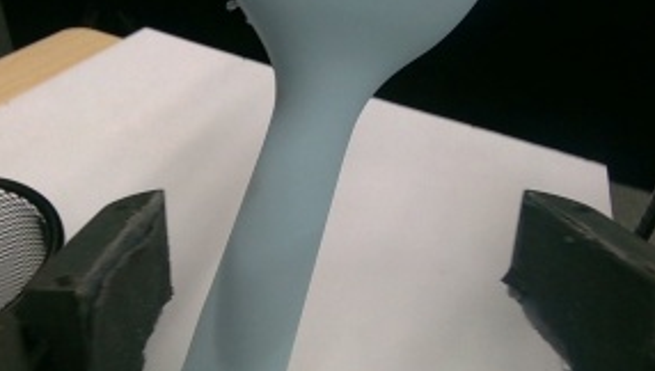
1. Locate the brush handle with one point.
[271, 259]
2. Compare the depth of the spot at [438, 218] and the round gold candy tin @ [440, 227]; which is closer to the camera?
no round gold candy tin visible
